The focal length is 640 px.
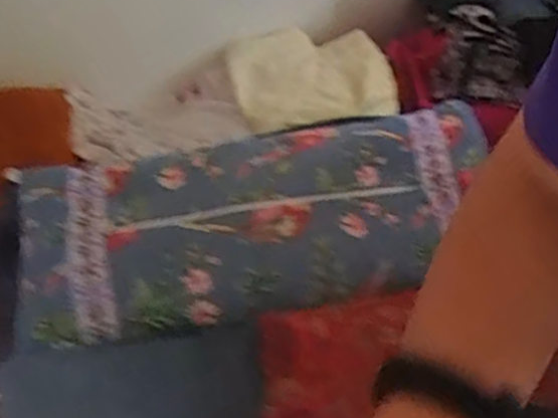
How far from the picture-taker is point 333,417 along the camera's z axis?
17.91 inches

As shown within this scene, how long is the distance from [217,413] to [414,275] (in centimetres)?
19.0

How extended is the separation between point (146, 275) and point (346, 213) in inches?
6.68

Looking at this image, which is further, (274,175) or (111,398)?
(274,175)

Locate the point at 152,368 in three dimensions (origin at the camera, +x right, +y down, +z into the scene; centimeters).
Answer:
(-9.1, 11.5, 46.4)

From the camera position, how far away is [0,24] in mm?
638

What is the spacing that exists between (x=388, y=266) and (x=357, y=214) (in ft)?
0.168

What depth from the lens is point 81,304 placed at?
19.41 inches

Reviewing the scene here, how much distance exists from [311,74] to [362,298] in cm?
31.6

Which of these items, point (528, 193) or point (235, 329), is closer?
point (528, 193)

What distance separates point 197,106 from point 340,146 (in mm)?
302

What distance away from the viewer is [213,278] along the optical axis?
1.633ft

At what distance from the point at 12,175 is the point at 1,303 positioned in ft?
0.400

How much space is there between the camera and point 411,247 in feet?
1.740

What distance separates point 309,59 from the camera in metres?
0.750

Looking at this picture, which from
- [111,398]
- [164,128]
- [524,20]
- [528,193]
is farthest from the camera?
[164,128]

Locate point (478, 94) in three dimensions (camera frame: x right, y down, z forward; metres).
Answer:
(0.227, -0.130, 0.720)

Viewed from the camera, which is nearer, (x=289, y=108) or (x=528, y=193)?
(x=528, y=193)

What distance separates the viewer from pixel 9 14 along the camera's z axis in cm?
62.4

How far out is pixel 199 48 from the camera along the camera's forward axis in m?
0.738

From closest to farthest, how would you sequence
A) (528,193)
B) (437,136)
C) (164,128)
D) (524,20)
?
(528,193) → (437,136) → (524,20) → (164,128)

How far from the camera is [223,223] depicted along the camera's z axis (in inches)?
20.23

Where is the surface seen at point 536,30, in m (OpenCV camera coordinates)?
(0.282, -0.196, 0.690)
